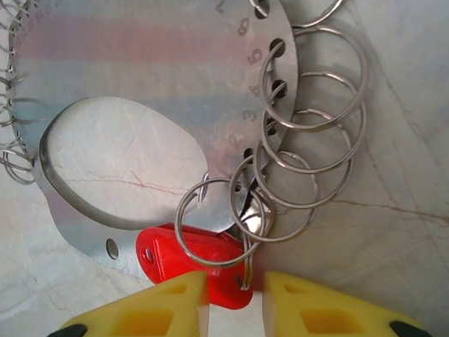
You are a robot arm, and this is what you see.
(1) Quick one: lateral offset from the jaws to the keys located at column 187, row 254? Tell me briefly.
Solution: Estimate: 1.4 cm to the left.
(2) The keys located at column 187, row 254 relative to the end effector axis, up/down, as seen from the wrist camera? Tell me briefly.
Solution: A correction of 0.4 cm up.
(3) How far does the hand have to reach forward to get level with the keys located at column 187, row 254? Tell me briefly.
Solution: 0.9 cm from the fingertips.
